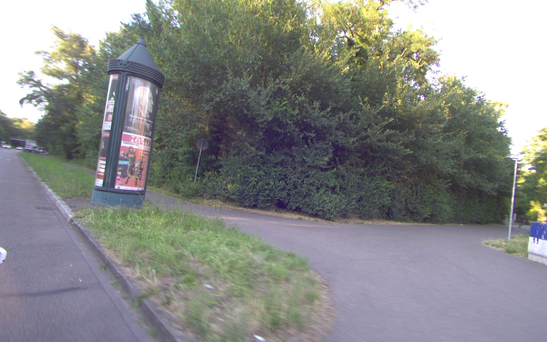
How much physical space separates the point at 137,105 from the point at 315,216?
26.9 ft

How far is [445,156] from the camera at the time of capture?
1827 centimetres

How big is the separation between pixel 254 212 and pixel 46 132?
5040 centimetres

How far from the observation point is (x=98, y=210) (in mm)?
7349

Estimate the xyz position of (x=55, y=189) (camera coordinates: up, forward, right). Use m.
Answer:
(-0.68, 11.11, -8.43)

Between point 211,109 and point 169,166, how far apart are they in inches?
290

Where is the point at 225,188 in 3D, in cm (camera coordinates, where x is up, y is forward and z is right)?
(-76, 1315, -220)

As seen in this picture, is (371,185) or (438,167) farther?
(438,167)

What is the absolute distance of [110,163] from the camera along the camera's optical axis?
8769 millimetres

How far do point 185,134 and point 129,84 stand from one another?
684cm

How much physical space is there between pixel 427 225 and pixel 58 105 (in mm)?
51883

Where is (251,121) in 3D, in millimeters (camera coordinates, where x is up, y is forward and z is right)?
(2078, 12707, -975)

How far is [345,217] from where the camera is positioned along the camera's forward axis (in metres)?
13.6

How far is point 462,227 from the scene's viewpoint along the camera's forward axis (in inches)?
906

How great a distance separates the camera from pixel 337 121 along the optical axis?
11742 millimetres

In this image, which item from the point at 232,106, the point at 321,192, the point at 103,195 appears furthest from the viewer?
the point at 321,192

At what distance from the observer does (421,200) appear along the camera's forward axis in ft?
62.4

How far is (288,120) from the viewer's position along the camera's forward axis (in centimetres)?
1132

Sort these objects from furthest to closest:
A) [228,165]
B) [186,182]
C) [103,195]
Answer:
[186,182] > [228,165] > [103,195]

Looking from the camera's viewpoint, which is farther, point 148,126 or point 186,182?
point 186,182

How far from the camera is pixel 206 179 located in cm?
1400

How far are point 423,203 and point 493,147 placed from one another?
9170 millimetres

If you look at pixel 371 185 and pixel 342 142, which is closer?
pixel 342 142
